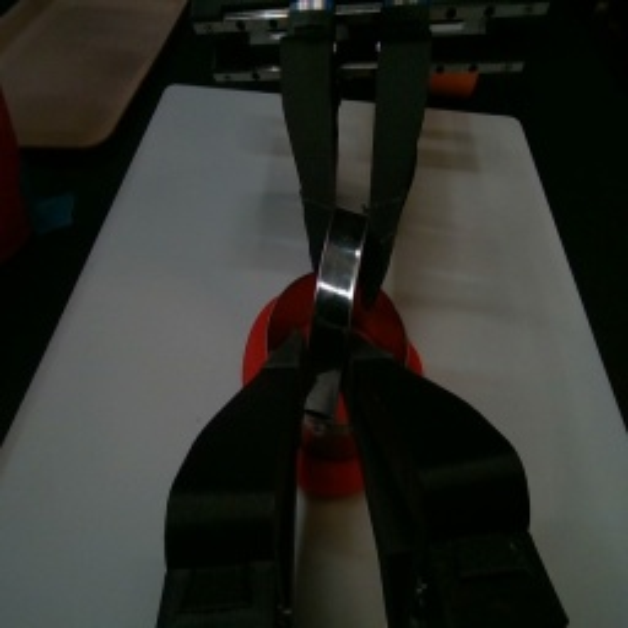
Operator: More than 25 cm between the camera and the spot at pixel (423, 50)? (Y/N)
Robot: N
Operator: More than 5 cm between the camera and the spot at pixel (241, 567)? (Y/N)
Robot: Y
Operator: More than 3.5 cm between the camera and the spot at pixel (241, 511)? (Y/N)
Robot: Y
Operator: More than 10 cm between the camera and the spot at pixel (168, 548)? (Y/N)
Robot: N
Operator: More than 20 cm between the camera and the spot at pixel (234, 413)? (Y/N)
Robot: N
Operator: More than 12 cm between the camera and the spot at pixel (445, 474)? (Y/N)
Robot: N
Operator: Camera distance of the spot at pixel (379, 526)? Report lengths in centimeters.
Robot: ~10.7 cm
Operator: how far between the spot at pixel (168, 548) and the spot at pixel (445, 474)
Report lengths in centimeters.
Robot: ~5.3 cm
